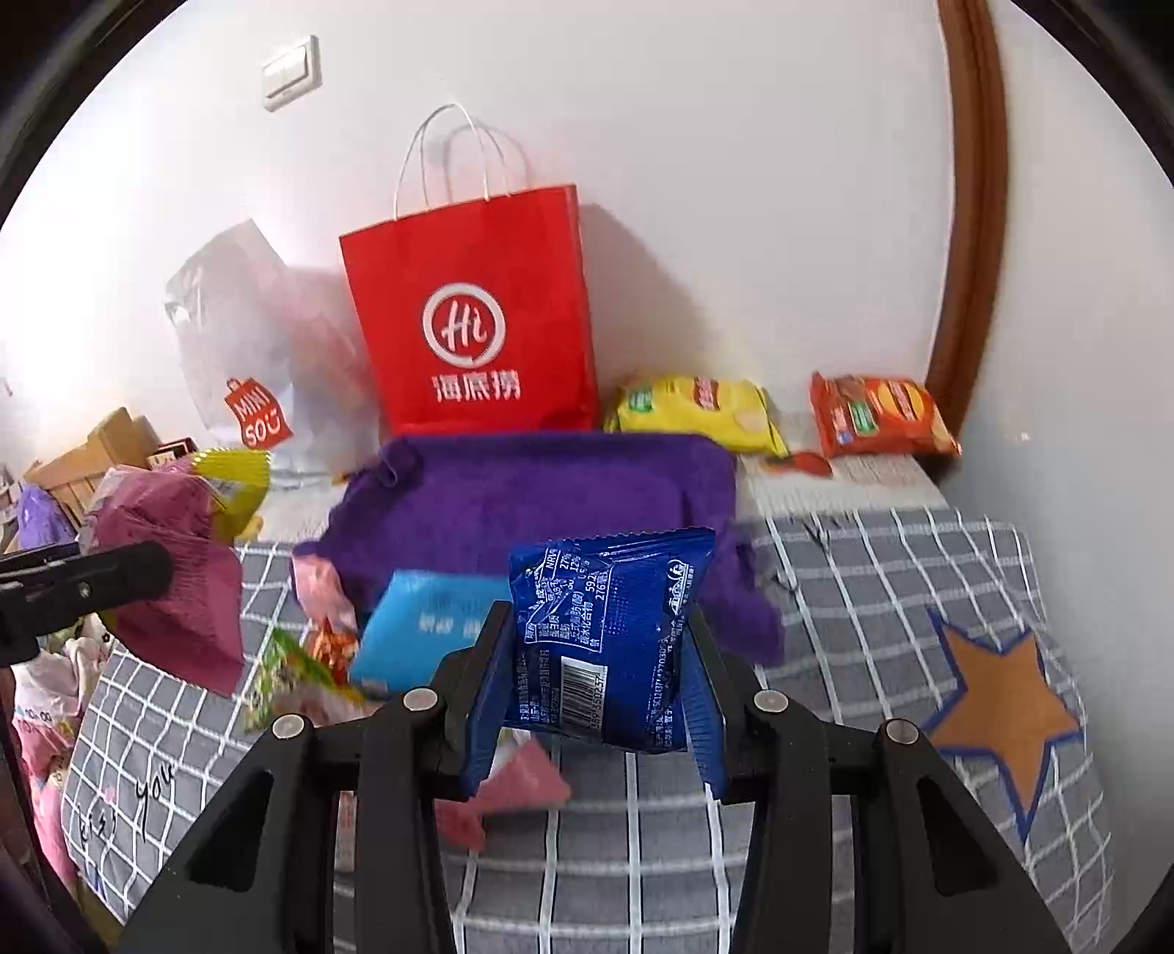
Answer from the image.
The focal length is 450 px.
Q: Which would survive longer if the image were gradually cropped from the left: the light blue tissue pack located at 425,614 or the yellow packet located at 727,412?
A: the yellow packet
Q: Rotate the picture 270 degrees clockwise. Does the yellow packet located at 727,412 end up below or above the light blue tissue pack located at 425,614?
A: above
